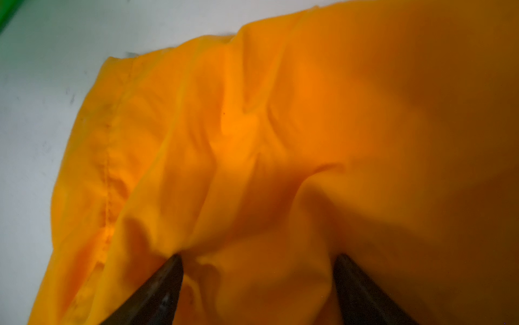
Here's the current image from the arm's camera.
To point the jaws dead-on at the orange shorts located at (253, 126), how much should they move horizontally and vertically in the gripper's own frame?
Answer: To line the gripper up with the orange shorts located at (253, 126), it should move 0.1 cm to the left and 6.0 cm up.
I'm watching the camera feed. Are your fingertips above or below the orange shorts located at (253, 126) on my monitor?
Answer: In the frame, the fingertips are below the orange shorts located at (253, 126).
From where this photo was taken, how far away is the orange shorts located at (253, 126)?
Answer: From where the picture was taken, the orange shorts located at (253, 126) are about 9.3 cm away.
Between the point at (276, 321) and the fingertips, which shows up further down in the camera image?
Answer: In the camera image, the point at (276, 321) appears further down.
